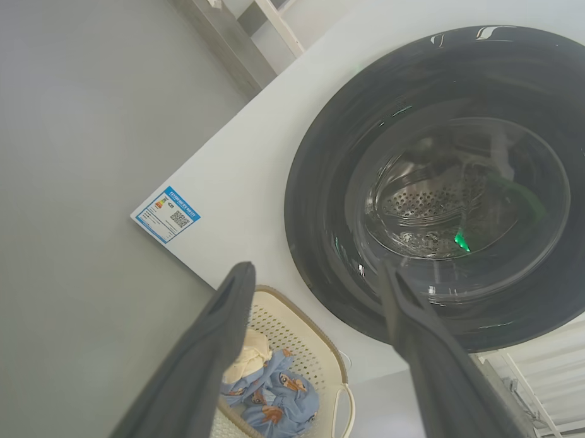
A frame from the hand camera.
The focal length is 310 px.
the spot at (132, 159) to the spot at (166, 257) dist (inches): 8.6
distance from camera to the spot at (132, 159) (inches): 26.3
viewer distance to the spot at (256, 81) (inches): 41.2
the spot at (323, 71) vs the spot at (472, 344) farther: spot at (472, 344)
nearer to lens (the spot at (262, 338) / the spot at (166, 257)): spot at (262, 338)
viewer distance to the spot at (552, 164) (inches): 14.6
